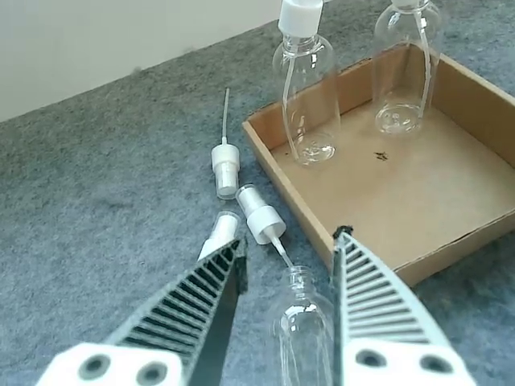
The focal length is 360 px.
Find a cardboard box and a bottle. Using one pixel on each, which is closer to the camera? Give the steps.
Cardboard box: at (422, 207), depth ≈ 24.3 cm
Bottle: at (304, 66), depth ≈ 21.8 cm
Comparison: 21.8 < 24.3
Closer: bottle
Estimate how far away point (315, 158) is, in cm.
28.4
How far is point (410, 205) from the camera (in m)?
0.246
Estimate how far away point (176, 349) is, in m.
0.085
